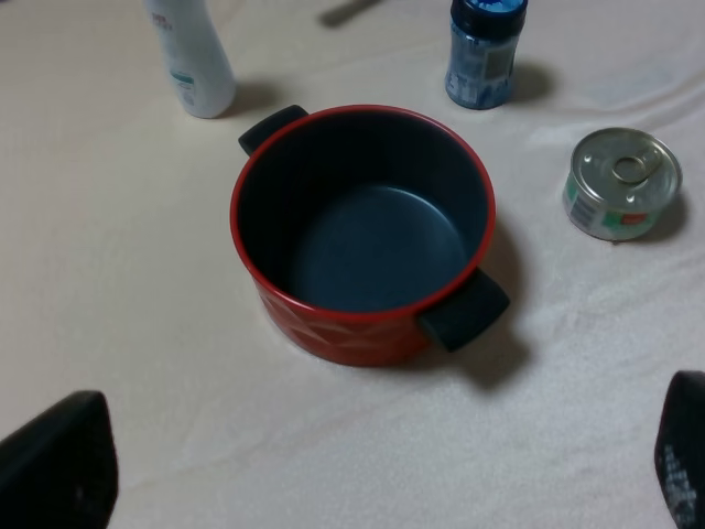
(1) Report the depth value at the surface at (512,203).
Solution: 44.4 cm.
(2) The surface at (314,58) or the surface at (518,265), which one's closer?
Solution: The surface at (518,265).
(3) What's the z-distance of the surface at (292,328) from the camera?
Solution: 36.9 cm.
(4) Which is nearer to us in this shot, the surface at (302,309) or the surface at (305,162)?
Solution: The surface at (302,309).
(5) Could you estimate how far the surface at (129,212) is from the camera?
Solution: 45.1 cm.
(6) how far the surface at (305,162) from the surface at (292,328)
Solution: 11.0 cm.
(7) Straight-line distance, the surface at (314,58) to the surface at (302,309)?
Solution: 26.3 cm.
